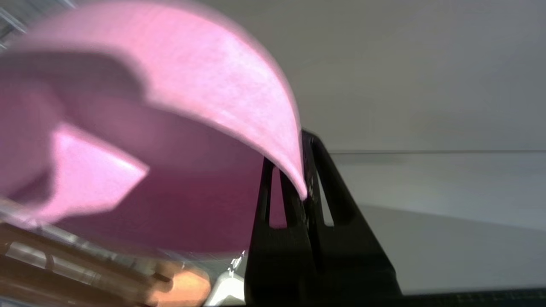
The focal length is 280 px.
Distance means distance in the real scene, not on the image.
I'm wondering how far the spot at pixel x=42, y=281 is from the spot at pixel x=59, y=270.
My estimate is 0.7 cm.
Where along the depth axis is the spot at pixel x=59, y=270, counting from the camera?
About 14.3 cm from the camera.
Give me the range from the camera to the spot at pixel x=42, y=281.
The depth is 13.8 cm.
In the actual world, the spot at pixel x=78, y=277 is how far from the spot at pixel x=95, y=281?
Around 0.9 cm, point to point.
Can you measure the spot at pixel x=19, y=238 to the spot at pixel x=24, y=284?
approx 2.2 cm
Depth reading at the spot at pixel x=78, y=277?
Estimated at 14.7 cm.
What distance separates the spot at pixel x=19, y=238 from the camera?
Roughly 13.4 cm.
